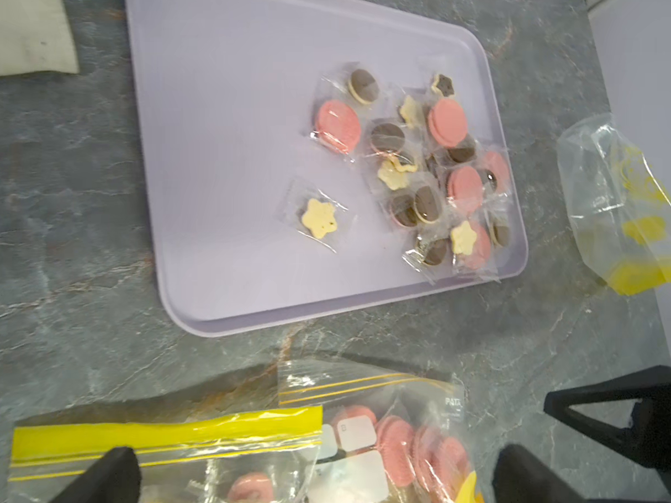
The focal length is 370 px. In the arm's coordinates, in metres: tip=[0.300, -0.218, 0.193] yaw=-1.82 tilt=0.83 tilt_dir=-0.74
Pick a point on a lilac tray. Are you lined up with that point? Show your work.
Lilac tray: pixel (239, 38)
Where the gripper would land if lowered straight down: (186, 398)
Gap right in the image ≈ 0.020 m
Gap up in the image ≈ 0.262 m
Image right, in the arm's axes = (cos(yaw), sin(yaw)) = (cos(-1.82), sin(-1.82)) = (-0.247, -0.969)
Image up, in the arm's axes = (-sin(yaw), cos(yaw)) = (0.969, -0.247)
Move = gap right × image right + gap up × image up = 0.020 × (-0.247, -0.969) + 0.262 × (0.969, -0.247) = (0.249, -0.084) m
Goal = tip + move = (0.300, -0.218) + (0.249, -0.084) = (0.549, -0.302) m
Length of the move = √(0.249² + (-0.084)²) = 0.263 m
Lined up (within 0.02 m)? 0.263 ≥ 0.02, so no
